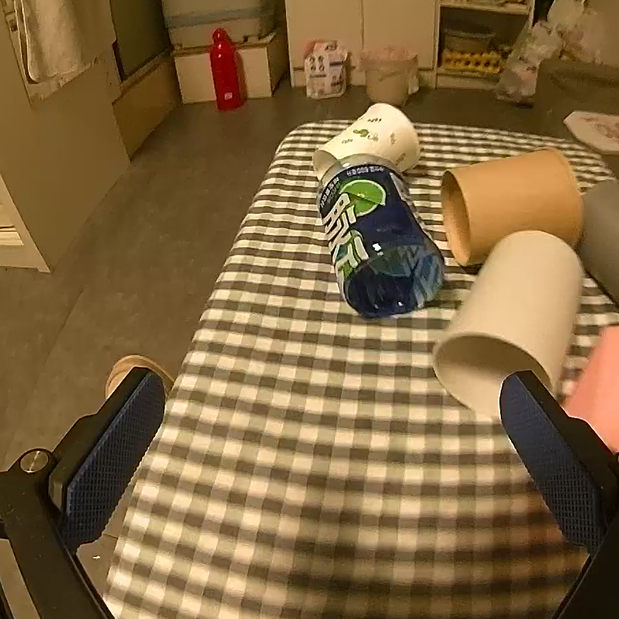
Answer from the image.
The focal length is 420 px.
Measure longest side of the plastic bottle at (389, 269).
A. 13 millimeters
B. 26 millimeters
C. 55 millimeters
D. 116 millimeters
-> D
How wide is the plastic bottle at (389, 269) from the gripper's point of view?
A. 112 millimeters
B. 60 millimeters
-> B
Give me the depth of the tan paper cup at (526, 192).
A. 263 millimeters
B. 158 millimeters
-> A
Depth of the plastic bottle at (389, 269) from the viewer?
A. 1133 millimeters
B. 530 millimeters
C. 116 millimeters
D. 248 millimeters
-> D
